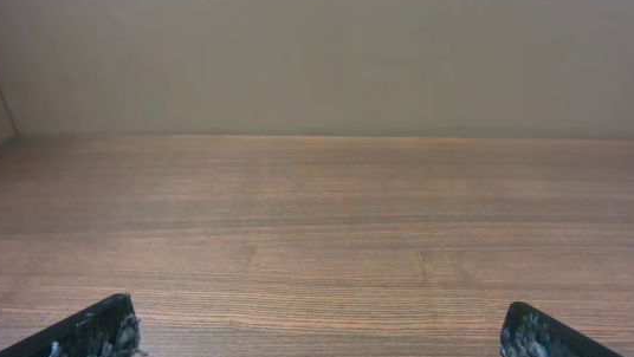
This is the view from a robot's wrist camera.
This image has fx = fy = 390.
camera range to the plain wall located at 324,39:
56.8 cm.
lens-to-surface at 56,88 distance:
62.9 cm.
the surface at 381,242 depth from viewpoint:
38.7 cm.
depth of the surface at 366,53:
57.5 cm.
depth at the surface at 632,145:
57.7 cm.
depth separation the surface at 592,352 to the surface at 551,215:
35.7 cm.
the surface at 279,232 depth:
40.7 cm.
